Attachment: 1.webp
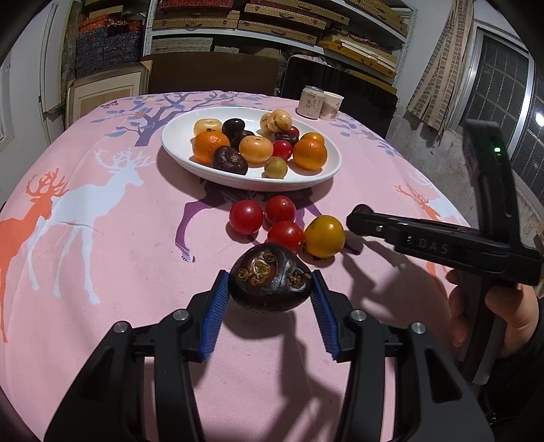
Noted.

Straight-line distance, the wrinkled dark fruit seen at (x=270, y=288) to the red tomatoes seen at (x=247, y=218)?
around 8.0 cm
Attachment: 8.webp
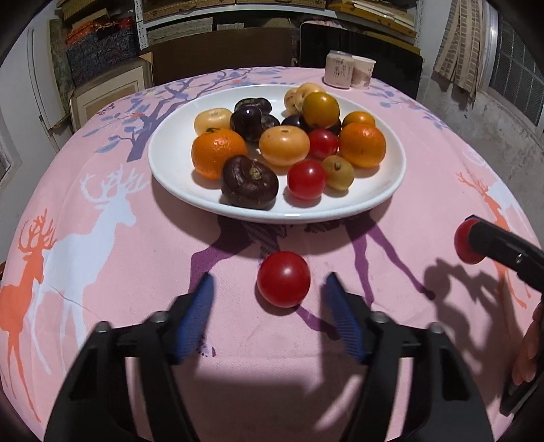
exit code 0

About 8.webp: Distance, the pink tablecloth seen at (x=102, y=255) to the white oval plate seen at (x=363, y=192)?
around 22.3 cm
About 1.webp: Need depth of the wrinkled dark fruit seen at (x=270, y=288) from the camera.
around 10.6 cm
